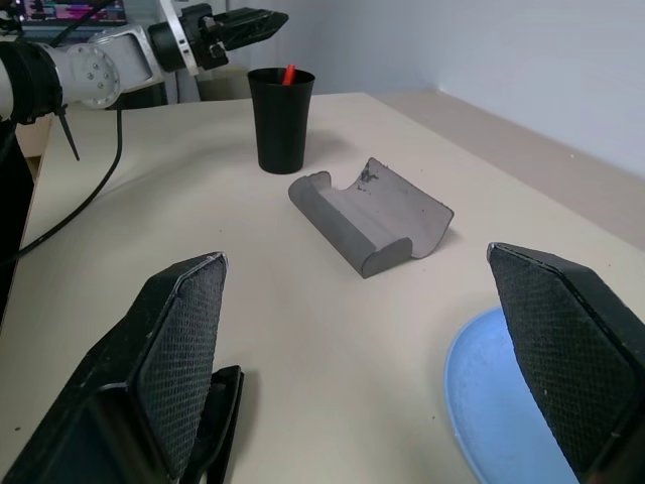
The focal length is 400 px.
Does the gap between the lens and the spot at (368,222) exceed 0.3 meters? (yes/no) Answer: yes
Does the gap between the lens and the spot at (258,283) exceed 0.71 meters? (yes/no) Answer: no
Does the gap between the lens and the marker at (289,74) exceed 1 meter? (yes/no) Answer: no
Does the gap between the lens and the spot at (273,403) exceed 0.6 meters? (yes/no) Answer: no
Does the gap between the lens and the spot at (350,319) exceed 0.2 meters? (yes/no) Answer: yes
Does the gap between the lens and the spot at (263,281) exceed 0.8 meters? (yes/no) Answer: no
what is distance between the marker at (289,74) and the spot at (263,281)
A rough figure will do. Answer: 0.29 meters
